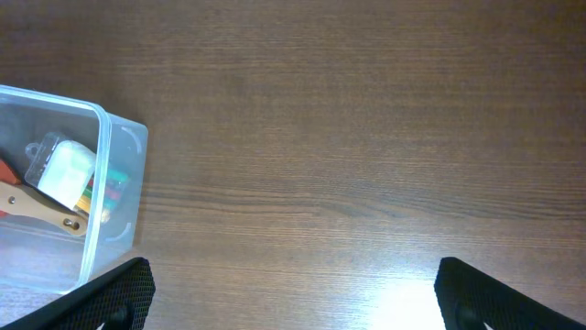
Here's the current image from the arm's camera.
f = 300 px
**Question:** The gripper tips — how far from the container near (51, 259) in m?
**Answer:** 0.435

